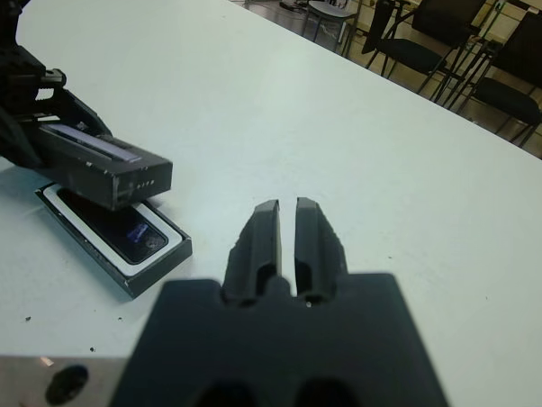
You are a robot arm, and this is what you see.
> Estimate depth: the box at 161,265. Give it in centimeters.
18.3 centimeters
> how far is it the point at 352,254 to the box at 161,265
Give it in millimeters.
155 millimeters
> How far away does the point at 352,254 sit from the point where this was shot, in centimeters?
23.4 centimeters
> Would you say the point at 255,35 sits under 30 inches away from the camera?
yes
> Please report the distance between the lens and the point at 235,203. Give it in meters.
0.253 meters
